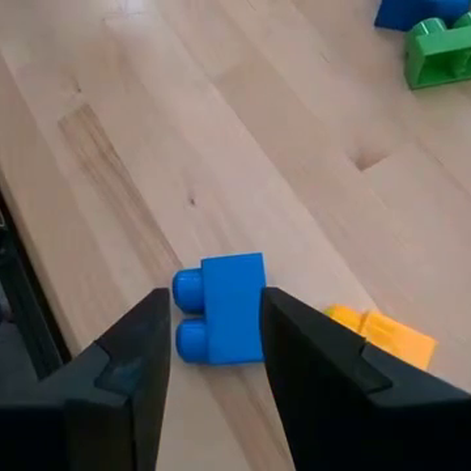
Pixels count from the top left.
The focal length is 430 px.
1. Which way is the small green block at (466, 52), left or right of the gripper jaws?
Right.
2. Range to the blue block at (216, 289)? Roughly is fine.
26 centimetres.
3. In the wrist image, what vertical offset does the small green block at (466, 52) have from the end effector's pointing axis? Roughly is fine.
Up: 7 centimetres.
